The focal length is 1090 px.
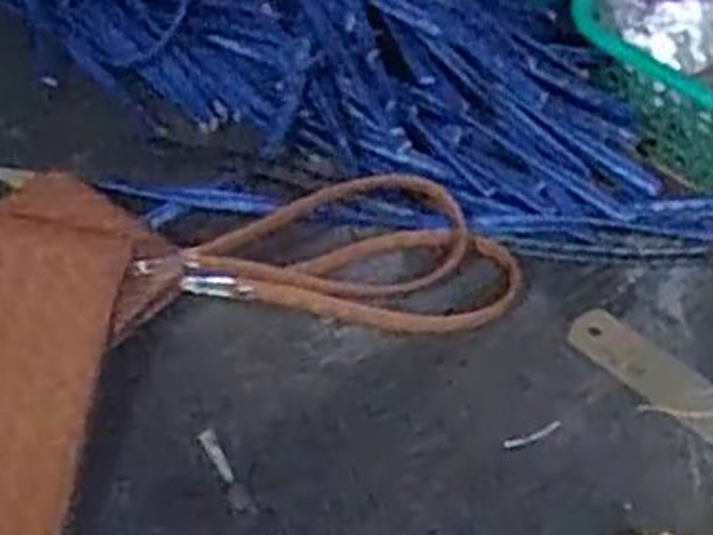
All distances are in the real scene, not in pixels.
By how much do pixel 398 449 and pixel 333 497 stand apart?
3.8cm

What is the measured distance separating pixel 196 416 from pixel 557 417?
0.166m

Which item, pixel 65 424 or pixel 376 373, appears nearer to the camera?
pixel 65 424

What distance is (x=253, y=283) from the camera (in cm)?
54.5

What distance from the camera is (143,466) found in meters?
0.477

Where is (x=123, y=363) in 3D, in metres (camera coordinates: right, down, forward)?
(-0.106, 0.043, 0.507)

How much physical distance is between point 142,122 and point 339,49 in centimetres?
13.2

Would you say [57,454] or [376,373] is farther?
[376,373]

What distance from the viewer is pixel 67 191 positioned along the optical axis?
0.561 metres

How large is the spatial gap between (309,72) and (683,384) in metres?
0.265

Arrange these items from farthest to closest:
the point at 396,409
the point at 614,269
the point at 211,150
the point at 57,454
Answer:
the point at 211,150, the point at 614,269, the point at 396,409, the point at 57,454

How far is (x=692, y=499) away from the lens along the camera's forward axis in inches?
19.02

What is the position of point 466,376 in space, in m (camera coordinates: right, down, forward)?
(0.053, 0.052, 0.526)

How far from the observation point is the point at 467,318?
55.0cm

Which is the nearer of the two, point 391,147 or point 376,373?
point 376,373

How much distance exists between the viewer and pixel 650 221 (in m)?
0.597

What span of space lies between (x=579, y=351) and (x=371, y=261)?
0.382ft

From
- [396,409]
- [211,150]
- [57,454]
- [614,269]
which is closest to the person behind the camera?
[57,454]

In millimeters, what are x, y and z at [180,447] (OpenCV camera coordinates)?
(-77, 79, 487)

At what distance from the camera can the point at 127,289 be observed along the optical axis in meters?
0.523

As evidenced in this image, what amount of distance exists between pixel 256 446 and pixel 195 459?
0.096 feet

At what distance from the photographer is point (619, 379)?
52.6 cm

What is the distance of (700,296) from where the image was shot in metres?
0.564
